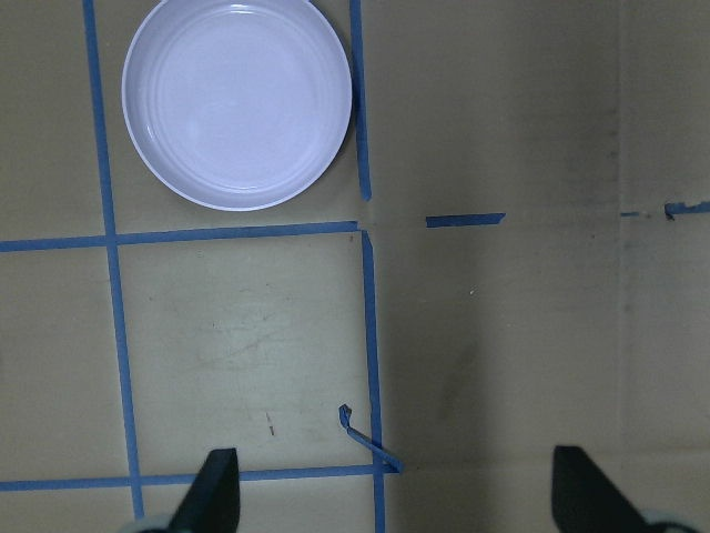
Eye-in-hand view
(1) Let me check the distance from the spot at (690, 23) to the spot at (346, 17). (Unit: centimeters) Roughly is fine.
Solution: 31
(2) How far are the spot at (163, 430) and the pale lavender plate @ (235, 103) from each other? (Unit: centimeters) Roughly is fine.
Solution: 32
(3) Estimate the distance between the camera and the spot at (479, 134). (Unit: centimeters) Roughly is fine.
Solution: 47
